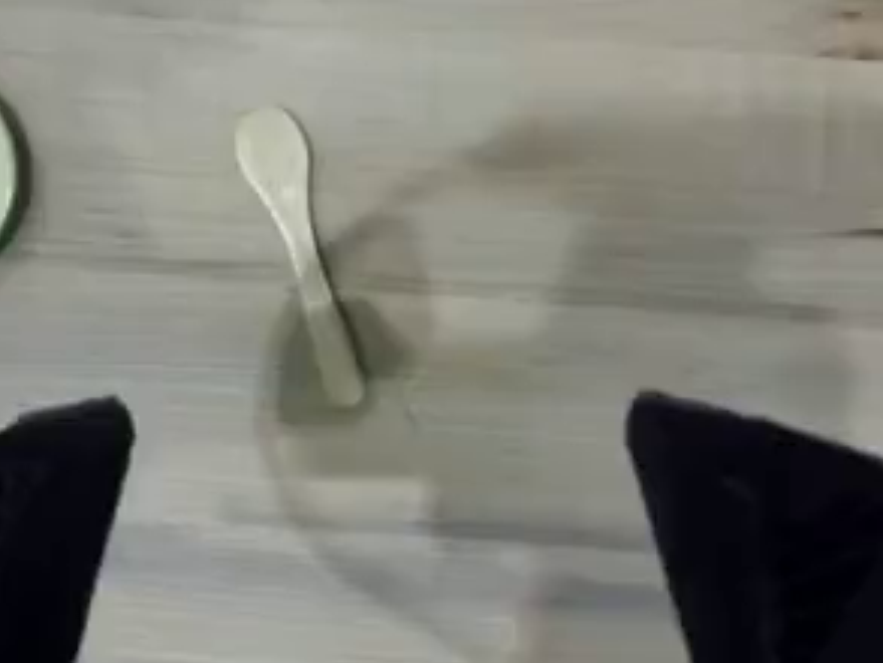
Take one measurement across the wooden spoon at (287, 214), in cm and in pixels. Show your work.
Real size: about 10.8 cm
Endpoints: (263, 108), (331, 402)
Apparent size = sqrt((331 - 263)^2 + (402 - 108)^2) = 302 px
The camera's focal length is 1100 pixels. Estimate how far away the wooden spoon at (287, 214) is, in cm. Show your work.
Depth = focal length * real size / apparent size = 1100 * 10.8 / 302 = 39.3 cm
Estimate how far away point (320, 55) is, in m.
0.39
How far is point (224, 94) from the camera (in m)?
0.39
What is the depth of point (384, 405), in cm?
40.2
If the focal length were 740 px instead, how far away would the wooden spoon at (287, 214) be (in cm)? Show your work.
Depth = focal length * real size / apparent size = 740 * 10.8 / 302 = 26.5 cm
